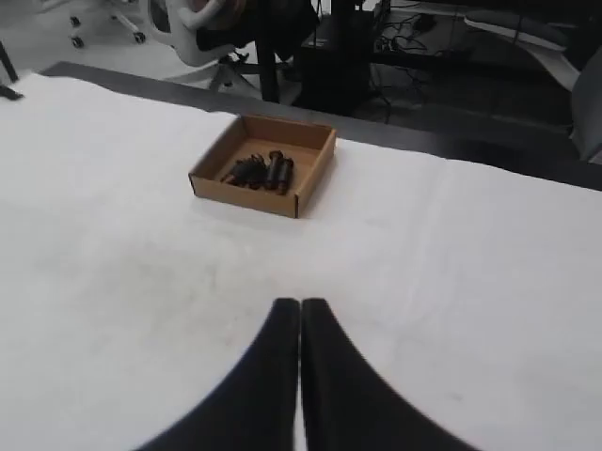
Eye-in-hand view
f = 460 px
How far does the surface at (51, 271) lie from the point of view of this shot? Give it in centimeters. The camera is 52.6 centimeters from the surface at (51, 271).
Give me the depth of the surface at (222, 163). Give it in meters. About 0.660 meters from the camera.
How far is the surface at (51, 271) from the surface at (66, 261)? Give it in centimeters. Close to 1.8 centimeters.
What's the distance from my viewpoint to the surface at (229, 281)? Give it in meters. Close to 0.510 meters.
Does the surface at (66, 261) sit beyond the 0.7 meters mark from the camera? No.
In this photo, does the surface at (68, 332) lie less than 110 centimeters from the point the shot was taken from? Yes.
